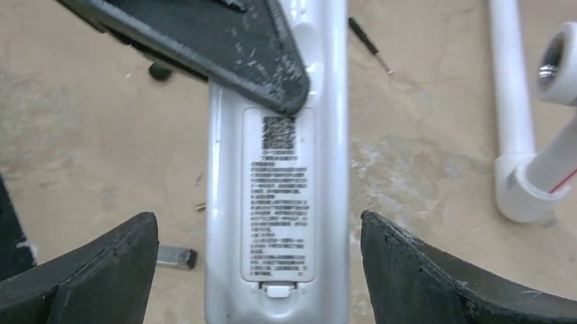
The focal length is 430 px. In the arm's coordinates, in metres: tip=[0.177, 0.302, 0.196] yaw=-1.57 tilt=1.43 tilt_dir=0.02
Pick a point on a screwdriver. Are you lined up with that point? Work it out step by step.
Screwdriver: at (374, 49)
Spot straight below the gripper: (258, 223)
Error right in the image ≈ 0.092 m
Error up in the image ≈ 0.255 m
Image right, in the arm's axes = (cos(yaw), sin(yaw)) = (cos(-1.57), sin(-1.57)) = (0.001, -1.000)
Image up, in the arm's axes = (-sin(yaw), cos(yaw)) = (1.000, 0.001)
Move = error right * image right + error up * image up = 0.092 * (0.001, -1.000) + 0.255 * (1.000, 0.001) = (0.255, -0.092) m
Target = tip + move = (0.177, 0.302) + (0.255, -0.092) = (0.432, 0.210) m
Distance to move = sqrt(0.255^2 + (-0.092)^2) = 0.271 m
Lined up (within 0.02 m)? 0.271 >= 0.02, so no
